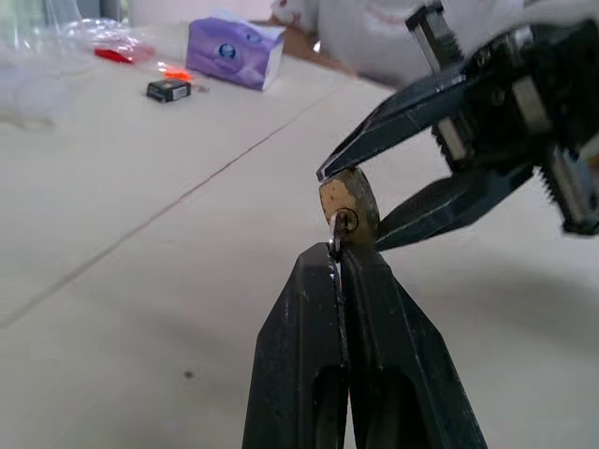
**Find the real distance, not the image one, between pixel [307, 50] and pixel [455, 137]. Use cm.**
74.4 centimetres

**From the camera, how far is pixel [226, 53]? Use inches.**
18.8 inches

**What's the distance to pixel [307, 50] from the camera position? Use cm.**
79.8 centimetres

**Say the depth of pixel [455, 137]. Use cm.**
14.3 centimetres

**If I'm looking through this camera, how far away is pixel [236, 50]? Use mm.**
476 millimetres

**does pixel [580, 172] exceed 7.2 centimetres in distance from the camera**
yes

